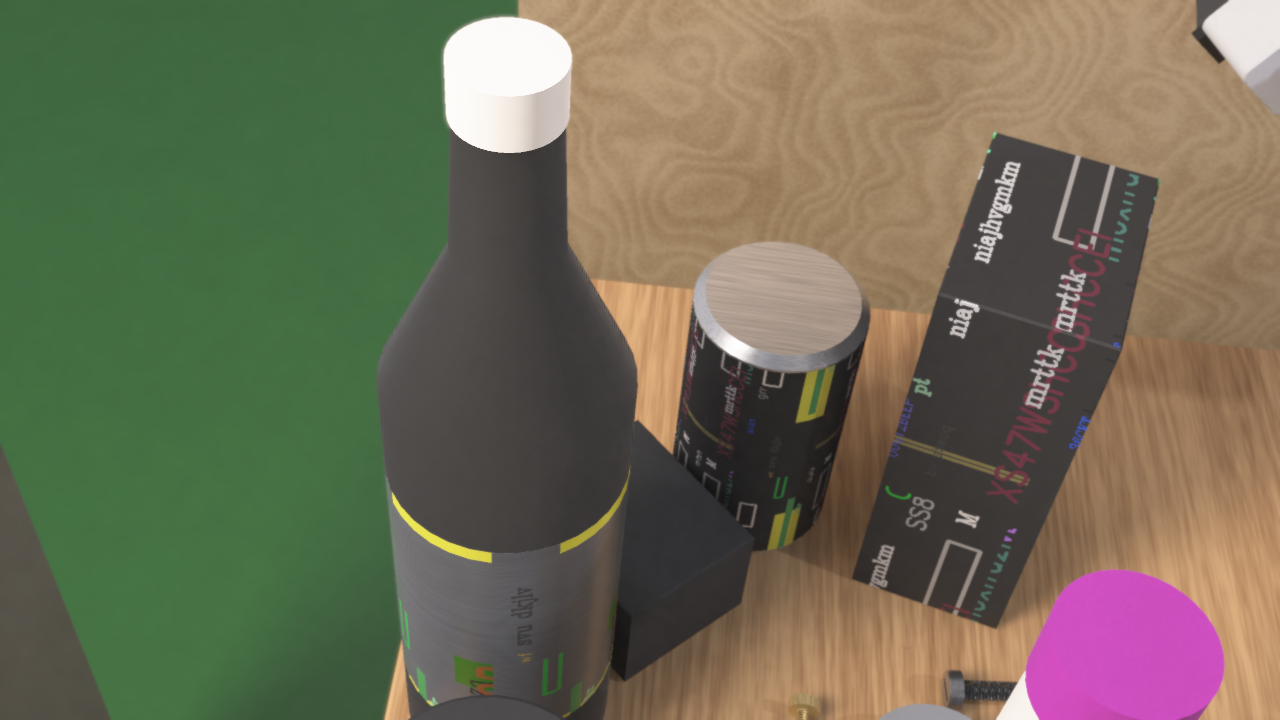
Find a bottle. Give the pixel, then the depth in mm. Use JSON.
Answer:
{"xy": [507, 407], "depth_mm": 412}

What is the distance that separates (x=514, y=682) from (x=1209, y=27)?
0.404m

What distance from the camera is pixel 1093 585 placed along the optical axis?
0.891 ft

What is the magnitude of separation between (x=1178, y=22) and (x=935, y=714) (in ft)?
1.504

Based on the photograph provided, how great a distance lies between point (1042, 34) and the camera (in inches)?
33.68

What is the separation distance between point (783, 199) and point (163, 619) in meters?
0.750

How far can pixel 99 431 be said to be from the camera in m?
1.521

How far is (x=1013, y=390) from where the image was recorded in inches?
20.50

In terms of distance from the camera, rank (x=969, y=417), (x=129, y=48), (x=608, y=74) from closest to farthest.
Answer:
(x=969, y=417), (x=608, y=74), (x=129, y=48)

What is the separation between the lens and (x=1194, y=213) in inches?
37.16

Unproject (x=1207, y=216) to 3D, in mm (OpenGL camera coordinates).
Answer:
(350, 89, -945)

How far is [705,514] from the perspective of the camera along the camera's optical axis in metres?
0.588

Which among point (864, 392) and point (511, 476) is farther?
point (864, 392)

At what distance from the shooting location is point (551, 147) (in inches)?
14.56

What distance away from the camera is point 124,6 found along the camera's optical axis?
197.5cm

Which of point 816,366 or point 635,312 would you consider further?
point 635,312

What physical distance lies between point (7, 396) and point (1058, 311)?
1299 mm

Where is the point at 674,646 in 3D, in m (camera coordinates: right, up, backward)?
(0.014, -0.112, -0.601)

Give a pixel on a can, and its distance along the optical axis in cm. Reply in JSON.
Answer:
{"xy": [770, 383], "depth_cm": 55.1}
